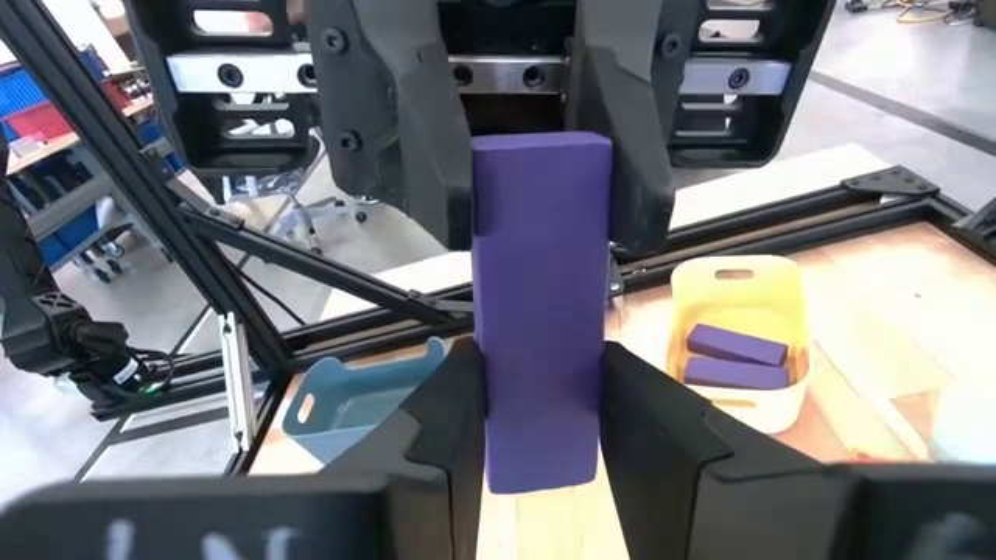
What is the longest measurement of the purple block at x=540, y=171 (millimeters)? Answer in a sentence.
It measures roughly 72 mm.
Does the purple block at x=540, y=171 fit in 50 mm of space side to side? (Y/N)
Y
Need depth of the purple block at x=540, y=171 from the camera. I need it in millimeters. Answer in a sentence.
The camera is 87 mm from the purple block at x=540, y=171.
